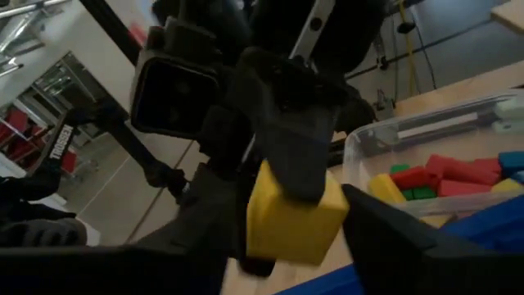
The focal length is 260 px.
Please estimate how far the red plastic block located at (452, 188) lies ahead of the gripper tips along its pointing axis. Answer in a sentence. The along-axis distance from the fingertips to the red plastic block located at (452, 188) works out to 23.2 cm.
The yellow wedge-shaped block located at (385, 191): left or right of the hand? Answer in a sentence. Relative to the end effector, the yellow wedge-shaped block located at (385, 191) falls on the right.
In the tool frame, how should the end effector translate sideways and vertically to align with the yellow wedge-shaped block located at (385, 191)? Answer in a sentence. The alignment correction needed for the yellow wedge-shaped block located at (385, 191) in the tool frame is 18.7 cm right and 16.3 cm down.
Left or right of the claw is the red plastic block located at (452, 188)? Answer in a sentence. To reach the red plastic block located at (452, 188), the hand has to go right.
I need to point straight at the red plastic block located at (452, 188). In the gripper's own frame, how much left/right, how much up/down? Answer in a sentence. The sideways and vertical offset from the gripper's axis to the red plastic block located at (452, 188) is 25.4 cm right and 12.7 cm down.
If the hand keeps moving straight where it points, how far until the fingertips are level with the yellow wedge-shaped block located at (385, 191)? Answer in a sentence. The remaining forward travel before the fingers are even with the yellow wedge-shaped block located at (385, 191) is 28.6 cm.
